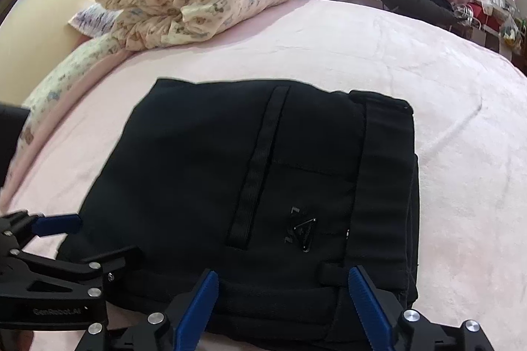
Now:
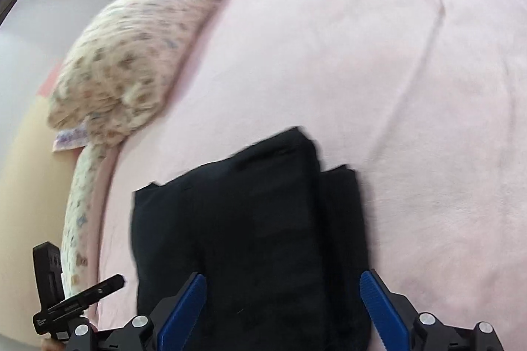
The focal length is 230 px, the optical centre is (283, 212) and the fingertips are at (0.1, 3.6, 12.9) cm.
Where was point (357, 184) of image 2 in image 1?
[416, 168]
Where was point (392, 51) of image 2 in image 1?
[441, 110]
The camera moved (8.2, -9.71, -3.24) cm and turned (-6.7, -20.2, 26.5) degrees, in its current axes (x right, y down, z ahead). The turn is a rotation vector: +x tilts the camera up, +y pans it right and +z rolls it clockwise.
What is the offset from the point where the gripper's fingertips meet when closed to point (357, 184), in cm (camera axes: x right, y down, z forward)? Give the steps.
In image 1: (416, 168)
Lens distortion: too large to triangulate
Depth: about 15.4 cm
Right of the camera: about 5.2 cm
Down from the camera: about -2.0 cm
Offset = (right, down, depth) - fingertips = (5.2, -2.0, 15.4) - (0.1, 3.6, 12.9) = (5.1, -5.6, 2.5) cm
Is that point where the fingertips would close? no
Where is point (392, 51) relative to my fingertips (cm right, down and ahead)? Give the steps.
In image 1: (441, 110)
Lens distortion: too large to triangulate
Depth: about 17.3 cm
Right of the camera: about 11.3 cm
Down from the camera: about -16.7 cm
Offset = (right, down, depth) - fingertips = (11.3, -16.7, 17.3) - (0.1, 3.6, 12.9) = (11.2, -20.3, 4.4) cm
Is that point where the fingertips would close? no
